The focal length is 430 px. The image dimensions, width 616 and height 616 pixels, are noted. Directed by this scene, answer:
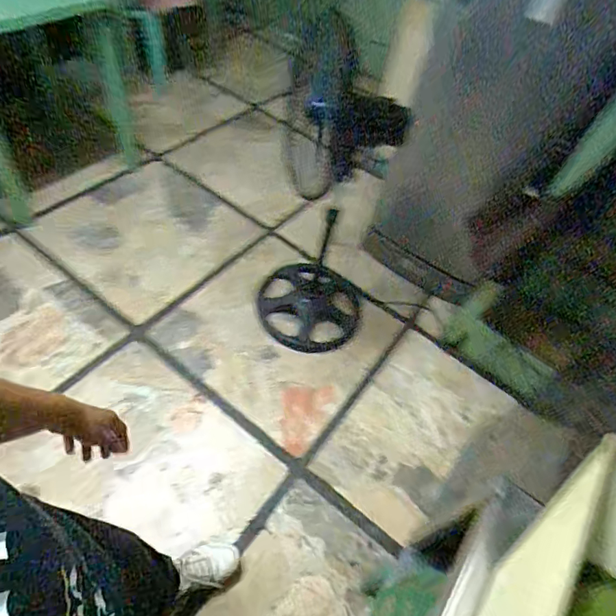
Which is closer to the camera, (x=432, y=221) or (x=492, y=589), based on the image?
(x=492, y=589)

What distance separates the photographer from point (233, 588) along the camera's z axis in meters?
1.097

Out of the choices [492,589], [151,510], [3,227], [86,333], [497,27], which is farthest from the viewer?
[3,227]

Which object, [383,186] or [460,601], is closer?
[460,601]

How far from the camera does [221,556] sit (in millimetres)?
1129

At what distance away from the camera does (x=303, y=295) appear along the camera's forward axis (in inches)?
63.99

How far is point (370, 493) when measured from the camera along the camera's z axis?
4.207 ft

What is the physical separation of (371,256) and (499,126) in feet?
2.015

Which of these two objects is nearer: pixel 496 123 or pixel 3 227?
pixel 496 123

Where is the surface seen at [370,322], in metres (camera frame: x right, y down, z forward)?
(0.235, 0.053, 1.626)

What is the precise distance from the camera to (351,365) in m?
1.502

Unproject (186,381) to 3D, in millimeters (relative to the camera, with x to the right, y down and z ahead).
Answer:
(-404, 244, 1449)

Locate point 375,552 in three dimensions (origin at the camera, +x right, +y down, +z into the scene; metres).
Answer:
(0.184, 0.665, 1.180)

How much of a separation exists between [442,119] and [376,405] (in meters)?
0.908

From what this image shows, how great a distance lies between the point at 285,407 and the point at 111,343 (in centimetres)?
63.1

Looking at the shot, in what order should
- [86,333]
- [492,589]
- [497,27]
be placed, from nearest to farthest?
[492,589] < [497,27] < [86,333]

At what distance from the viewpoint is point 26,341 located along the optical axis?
1512 mm

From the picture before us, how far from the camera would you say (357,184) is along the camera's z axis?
1447 millimetres

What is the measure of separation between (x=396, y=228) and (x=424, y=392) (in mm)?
605

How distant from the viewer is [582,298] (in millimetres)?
1375

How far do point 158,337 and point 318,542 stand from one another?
32.11 inches

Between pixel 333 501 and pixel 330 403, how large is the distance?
29.6 centimetres

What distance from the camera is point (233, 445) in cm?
132.4
